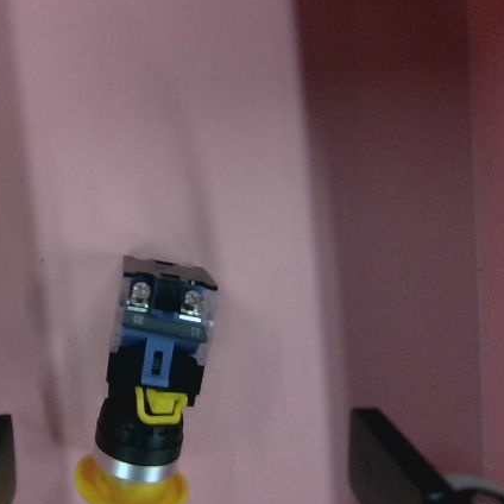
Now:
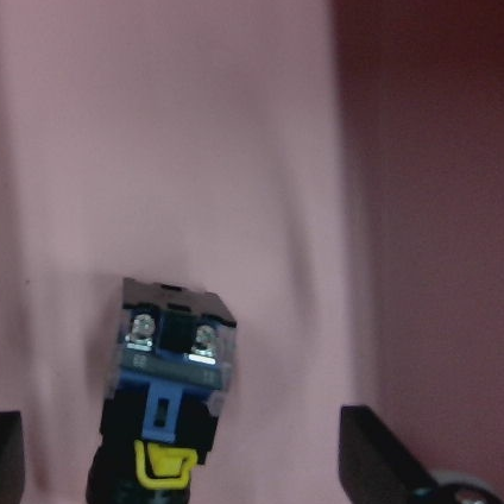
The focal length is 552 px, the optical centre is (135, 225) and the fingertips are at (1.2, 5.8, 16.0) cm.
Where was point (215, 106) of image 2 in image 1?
[200, 110]
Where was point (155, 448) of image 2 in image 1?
[152, 392]
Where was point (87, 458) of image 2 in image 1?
[95, 409]
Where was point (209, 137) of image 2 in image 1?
[196, 137]
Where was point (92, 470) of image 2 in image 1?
[100, 417]
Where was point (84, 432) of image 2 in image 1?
[93, 389]
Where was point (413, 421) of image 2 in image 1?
[373, 372]
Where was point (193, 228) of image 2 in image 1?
[183, 214]
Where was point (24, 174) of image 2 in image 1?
[37, 170]
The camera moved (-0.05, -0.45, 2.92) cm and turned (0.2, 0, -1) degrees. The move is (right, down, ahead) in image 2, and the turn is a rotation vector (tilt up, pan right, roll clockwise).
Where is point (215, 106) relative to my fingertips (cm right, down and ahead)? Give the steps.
In image 1: (200, 110)
Lens distortion: small
Without the rotation = (200, 110) rotated by (-0.2, 0, 1) degrees = (202, 113)
Parallax in x = 202 - 215 = -13 px
Pixels from centre = 202 - 135 = 67 px
Depth = (focal length · move right - pixels from centre · move ahead) / parallax = (552 · (-0.05) - 67 · 2.92) / (-13) = (-27.6 - 195.64) / (-13) = -223.24 / (-13) = 17.2 cm
Right of the camera = (x - centre x) · depth / focal length = (215 - 135) · 17.2 / 552 = 2.5 cm
Down from the camera = (y - centre y) · depth / focal length = (106 - 225) · 17.2 / 552 = -3.7 cm
Offset = (right, down, depth) - fingertips = (2.5, -3.7, 17.2) - (1.2, 5.8, 16.0) = (1.3, -9.5, 1.2) cm
Between the fingers? no
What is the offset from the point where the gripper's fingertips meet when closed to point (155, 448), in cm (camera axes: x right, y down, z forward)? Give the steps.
In image 1: (152, 392)
Lens distortion: small
Without the rotation = (152, 392) rotated by (-0.2, 0, 1) degrees = (149, 394)
Parallax in y = 394 - 448 = -54 px
Pixels from centre = 394 - 225 = 169 px
Depth = (focal length · move down - pixels from centre · move ahead) / parallax = (552 · (-0.45) - 169 · 2.92) / (-54) = (-248.4 - 493.48) / (-54) = -741.88 / (-54) = 13.7 cm
Right of the camera = (x - centre x) · depth / focal length = (155 - 135) · 13.7 / 552 = 0.5 cm
Down from the camera = (y - centre y) · depth / focal length = (448 - 225) · 13.7 / 552 = 5.5 cm
Offset = (right, down, depth) - fingertips = (0.5, 5.5, 13.7) - (1.2, 5.8, 16.0) = (-0.7, -0.3, -2.3) cm
Between the fingers? yes
